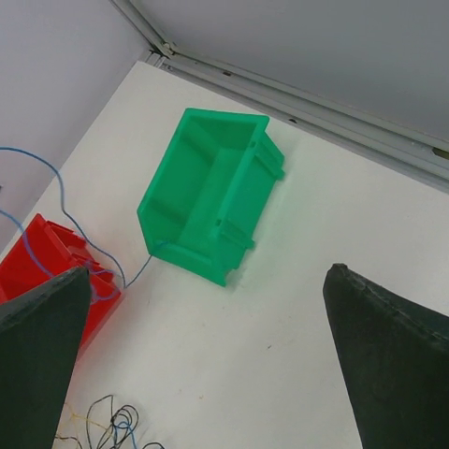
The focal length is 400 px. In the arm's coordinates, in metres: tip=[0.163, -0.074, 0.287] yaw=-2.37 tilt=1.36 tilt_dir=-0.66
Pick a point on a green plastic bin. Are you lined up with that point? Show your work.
Green plastic bin: at (219, 172)
Going straight down, the gripper lands at: (363, 353)
Offset right in the image ≈ -0.148 m
Offset up in the image ≈ 0.243 m
Image right, in the arm's axes = (cos(yaw), sin(yaw)) = (cos(-2.37), sin(-2.37)) = (-0.717, -0.697)
Image up, in the arm's axes = (-sin(yaw), cos(yaw)) = (0.697, -0.717)
Move = offset right · image right + offset up · image up = -0.148 · (-0.717, -0.697) + 0.243 · (0.697, -0.717) = (0.275, -0.071) m
New position = tip + move = (0.163, -0.074) + (0.275, -0.071) = (0.438, -0.145) m
Length of the move = √(0.275² + (-0.071)²) = 0.284 m
Lined up (within 0.02 m)? 0.284 ≥ 0.02, so no
